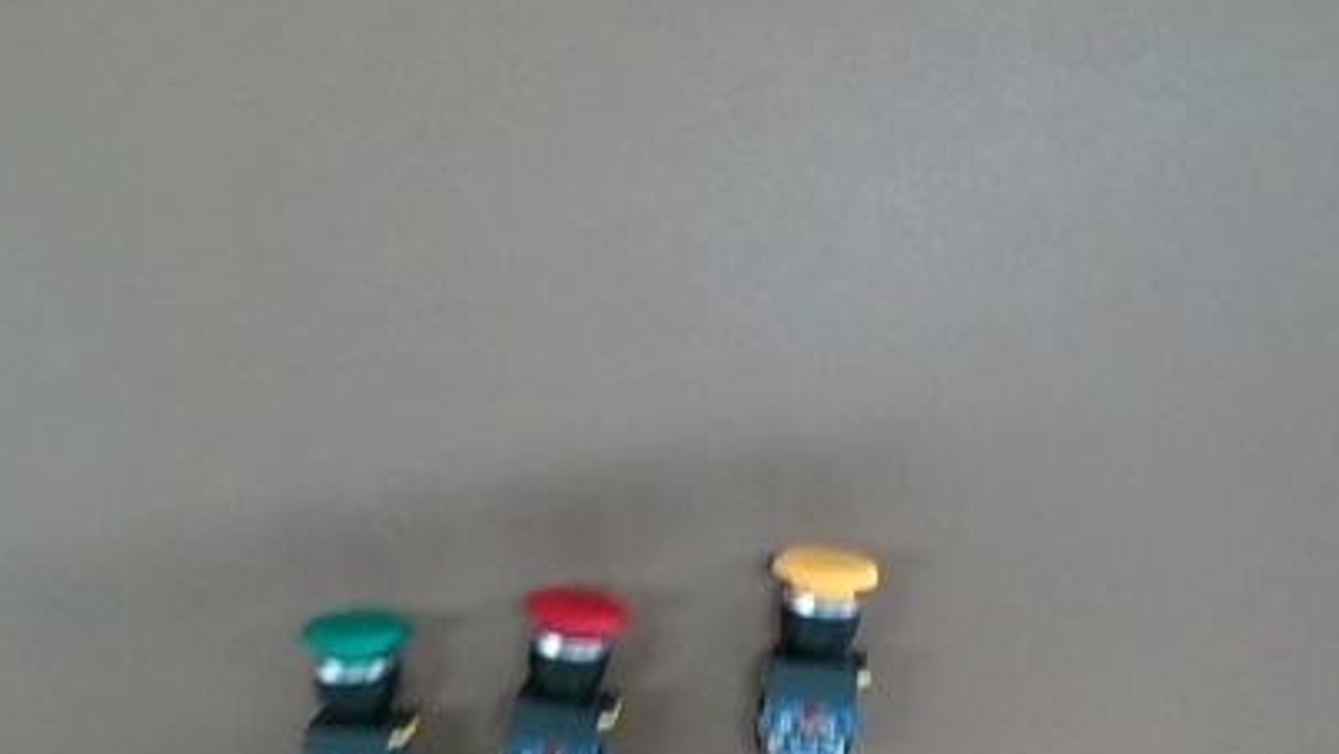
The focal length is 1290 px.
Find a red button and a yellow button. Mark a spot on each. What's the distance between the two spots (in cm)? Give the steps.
Red button: at (579, 612), depth ≈ 47.5 cm
Yellow button: at (822, 569), depth ≈ 47.4 cm
Offset in the image plane ≈ 9.1 cm
Depth offset = 47.5 - 47.4 = 0.1 cm
Total distance = √(offset in the image plane² + depth offset²) = √(9.1² + 0.1²) = 9.1 cm
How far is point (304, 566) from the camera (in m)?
0.491
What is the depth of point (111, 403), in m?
0.481
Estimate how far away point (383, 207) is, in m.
0.471
